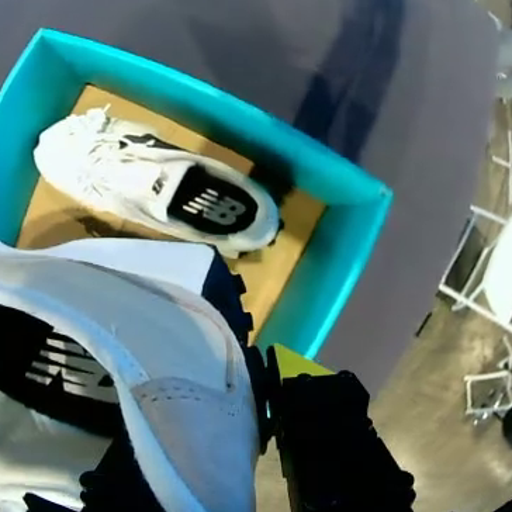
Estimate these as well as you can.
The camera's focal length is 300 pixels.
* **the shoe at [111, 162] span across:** 7.2 cm
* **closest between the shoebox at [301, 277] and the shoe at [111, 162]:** The shoe
